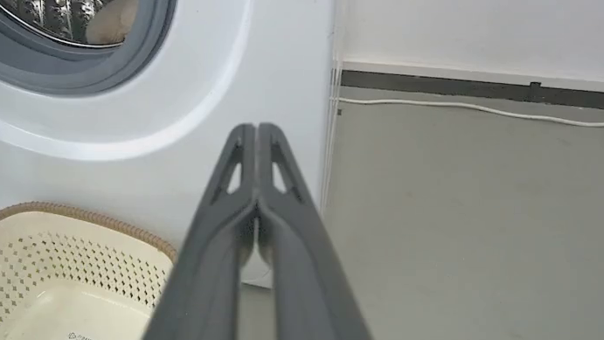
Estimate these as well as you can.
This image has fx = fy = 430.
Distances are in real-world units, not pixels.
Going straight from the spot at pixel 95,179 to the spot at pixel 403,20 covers 65.8 cm.
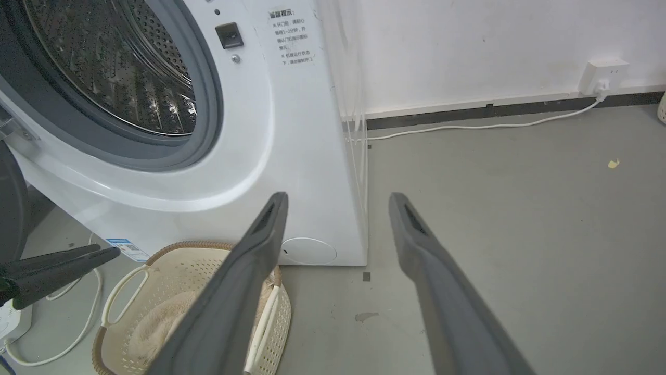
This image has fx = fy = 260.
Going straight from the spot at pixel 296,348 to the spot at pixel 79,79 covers 61.8 cm.
